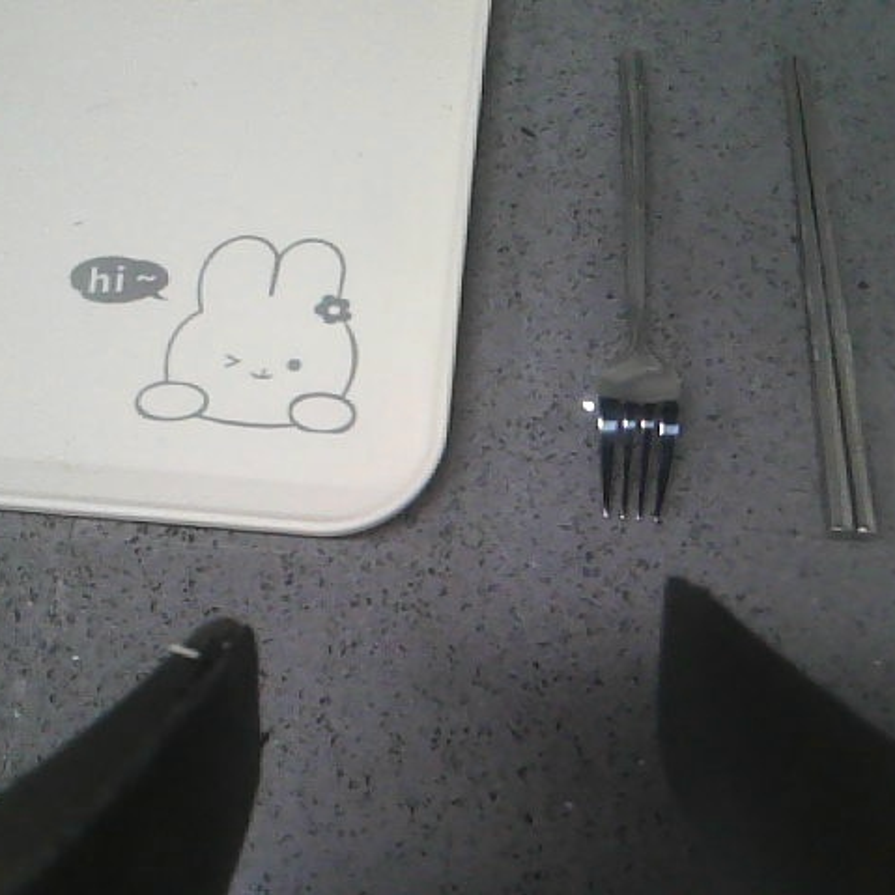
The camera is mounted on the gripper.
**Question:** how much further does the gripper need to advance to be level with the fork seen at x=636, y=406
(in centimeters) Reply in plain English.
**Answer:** 16.6 cm from the fingertips.

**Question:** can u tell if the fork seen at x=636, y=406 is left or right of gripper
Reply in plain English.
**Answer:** Right!

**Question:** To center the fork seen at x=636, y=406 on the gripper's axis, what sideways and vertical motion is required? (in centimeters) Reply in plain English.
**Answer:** Move 5.3 cm to the right and 2.1 cm down.

